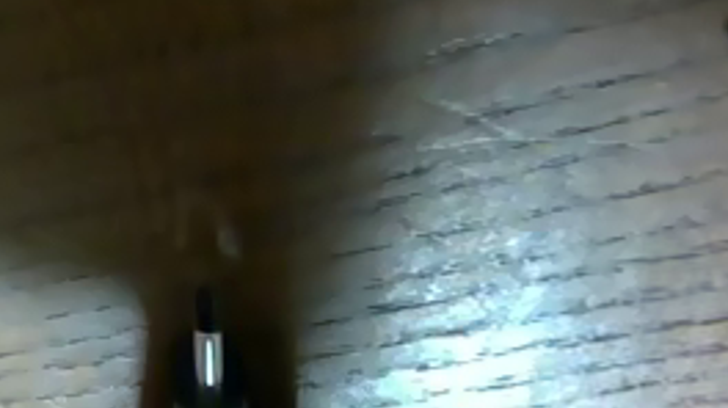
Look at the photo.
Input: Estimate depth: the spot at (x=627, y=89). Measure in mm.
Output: 71 millimetres
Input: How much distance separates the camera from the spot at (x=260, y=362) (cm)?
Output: 8.5 centimetres
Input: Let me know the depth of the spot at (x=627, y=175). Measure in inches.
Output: 3.0 inches
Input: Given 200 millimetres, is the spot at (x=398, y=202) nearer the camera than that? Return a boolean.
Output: true
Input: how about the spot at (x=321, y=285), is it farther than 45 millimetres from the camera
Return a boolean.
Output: true
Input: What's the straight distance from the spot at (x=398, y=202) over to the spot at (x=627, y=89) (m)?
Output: 0.019 metres
